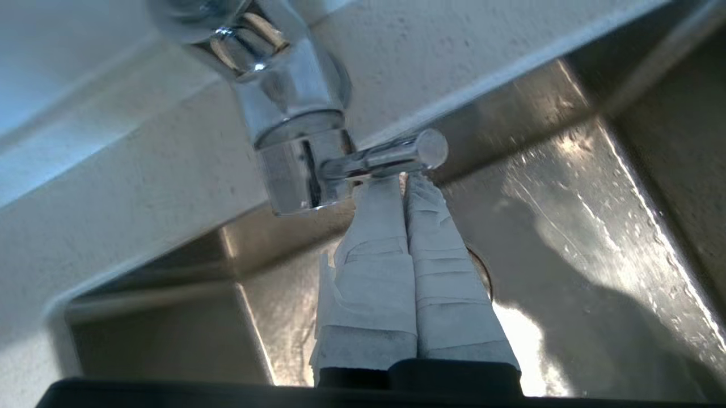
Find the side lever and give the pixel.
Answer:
(397,156)

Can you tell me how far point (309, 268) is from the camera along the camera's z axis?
19.28 inches
